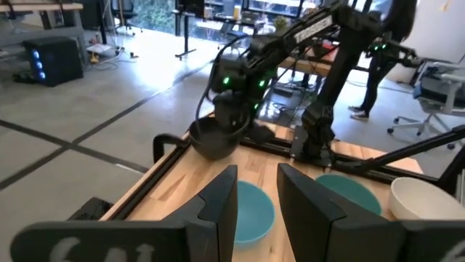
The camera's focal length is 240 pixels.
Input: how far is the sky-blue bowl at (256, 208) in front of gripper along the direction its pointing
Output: Around 31.8 cm forward.
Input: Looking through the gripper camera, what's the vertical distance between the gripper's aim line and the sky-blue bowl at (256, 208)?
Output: It's 26.4 cm down.
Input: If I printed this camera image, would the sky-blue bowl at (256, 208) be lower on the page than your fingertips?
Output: Yes.
